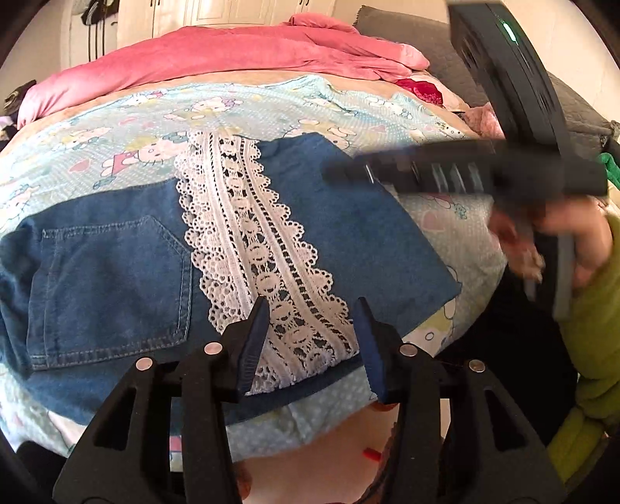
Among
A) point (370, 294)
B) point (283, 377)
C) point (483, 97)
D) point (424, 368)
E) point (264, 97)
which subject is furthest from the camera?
point (483, 97)

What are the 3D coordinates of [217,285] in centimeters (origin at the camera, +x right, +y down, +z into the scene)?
(-5.2, 2.1, 12.5)

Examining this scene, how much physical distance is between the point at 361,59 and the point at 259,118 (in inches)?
37.34

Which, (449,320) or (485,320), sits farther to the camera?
(485,320)

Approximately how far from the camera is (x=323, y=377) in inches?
4.56

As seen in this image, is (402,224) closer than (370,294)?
No

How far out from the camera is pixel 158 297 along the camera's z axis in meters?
0.114

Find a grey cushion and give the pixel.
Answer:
(419, 42)

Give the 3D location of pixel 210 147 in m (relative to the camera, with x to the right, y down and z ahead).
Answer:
(-0.082, -0.083, 0.174)

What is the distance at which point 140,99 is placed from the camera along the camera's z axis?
1.096 feet

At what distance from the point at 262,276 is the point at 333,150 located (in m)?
0.168

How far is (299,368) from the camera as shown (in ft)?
0.346

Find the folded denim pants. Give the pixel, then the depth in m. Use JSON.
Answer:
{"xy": [348, 232], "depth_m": 0.176}

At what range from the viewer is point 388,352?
77 millimetres

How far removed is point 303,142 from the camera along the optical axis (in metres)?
0.239

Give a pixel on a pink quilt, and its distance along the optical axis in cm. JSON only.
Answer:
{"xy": [232, 50], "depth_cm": 52.4}

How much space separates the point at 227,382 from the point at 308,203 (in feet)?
0.476

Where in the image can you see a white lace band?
(248, 240)

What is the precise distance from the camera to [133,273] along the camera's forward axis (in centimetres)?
11.6

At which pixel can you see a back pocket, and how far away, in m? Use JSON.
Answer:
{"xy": [116, 287], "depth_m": 0.106}

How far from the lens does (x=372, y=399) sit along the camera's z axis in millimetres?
134

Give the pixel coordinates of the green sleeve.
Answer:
(593, 310)

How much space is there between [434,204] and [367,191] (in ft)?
0.287
